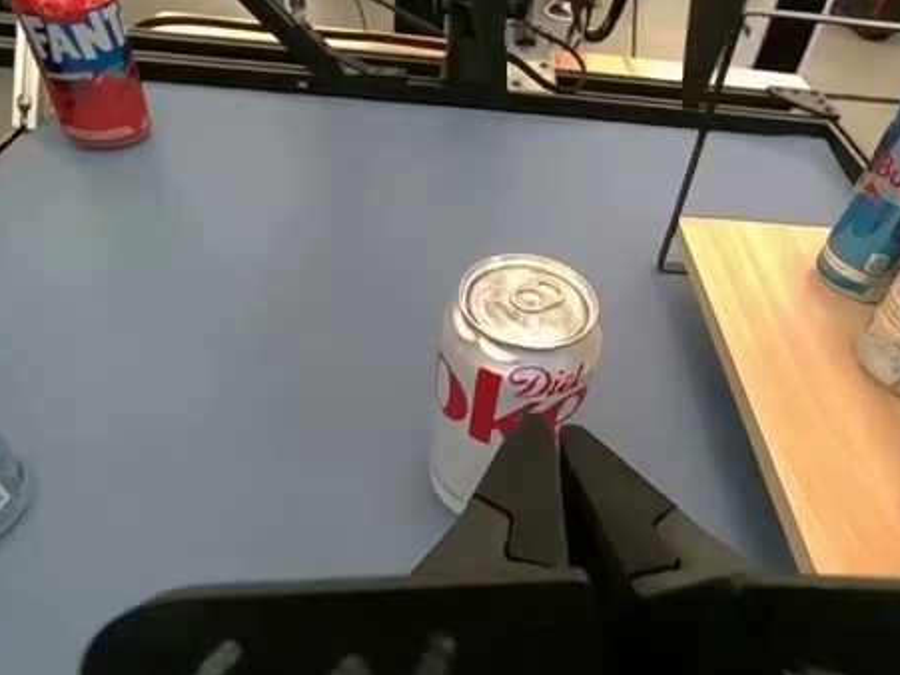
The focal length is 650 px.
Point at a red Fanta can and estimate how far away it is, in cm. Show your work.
Location: (102, 72)
Opposite edges: (43, 71), (127, 47)
Size in the image = sqrt((127 - 43)^2 + (71 - 47)^2) = 87 px
True size: about 6.1 cm
Distance from the camera = focal length * true size / size in the image = 650 * 6.1 / 87 = 45.6 cm
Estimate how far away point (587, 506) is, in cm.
8.0
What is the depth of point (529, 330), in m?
0.231
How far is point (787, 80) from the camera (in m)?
0.750
